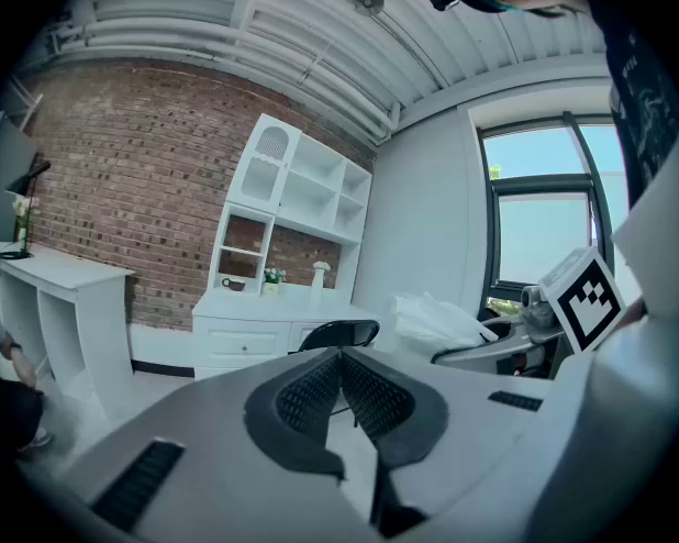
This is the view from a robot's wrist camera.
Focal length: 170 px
The point at (x=291, y=331) or the point at (x=206, y=253): which one is nearer the camera?
Answer: point at (x=291, y=331)
For this image, determine the depth of the point at (x=270, y=329). Use centimetres. Digits only.
Answer: 63.2
What's the length of the vector from the point at (x=270, y=329) to the point at (x=314, y=173)? Use centimetres. Digits only.
Answer: 121.5
What distance is the point at (x=314, y=173) from the camera at? Use centimetres. Digits only.
Answer: 123.8
